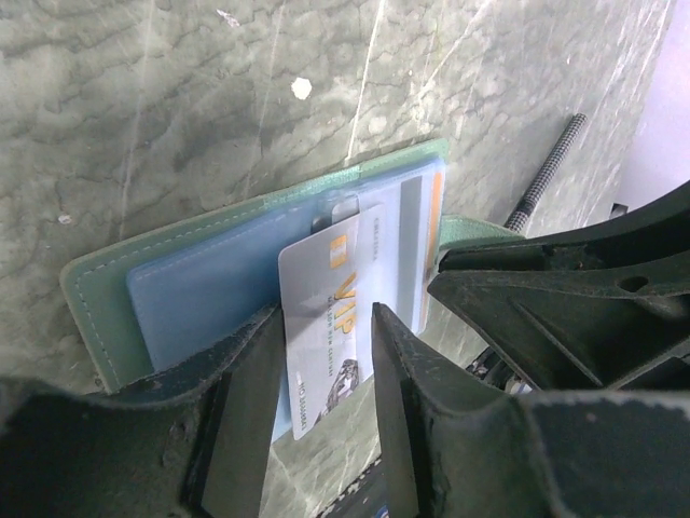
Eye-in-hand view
Prompt: distance camera point 460,19
In cm, please. Round it. Reply in plain English.
Response: I'd estimate 18 cm.

Prompt: How far does the camera sit from point 598,165, in cm? Round it. Reply in plain English.
Response: Roughly 41 cm.

Prompt: Work out how far point 288,63 is from the camera's viewpoint. In cm, please. Round it. Reply in plain English.
Response: 12 cm, roughly.

Prompt: How far away from the viewer does point 79,310 sit, in cm? Round it. Reply in plain English.
Response: About 10 cm.

Prompt: How far is point 436,167 from me, looking through this camera, in cm? Round it. Reply in plain English.
Response: It's roughly 18 cm from the lens.

Prompt: Tell me the distance between point 288,63 and point 671,280. In cm, please. Round it. Reply in plain English.
Response: That's roughly 14 cm.

Prompt: Camera distance of point 671,280, in cm? Round it. Reply in plain English.
Response: I'd say 14 cm.

Prompt: Where along the depth axis is point 662,262, counting from the camera, in cm? Round it. Reply in plain English.
Response: Depth: 15 cm.

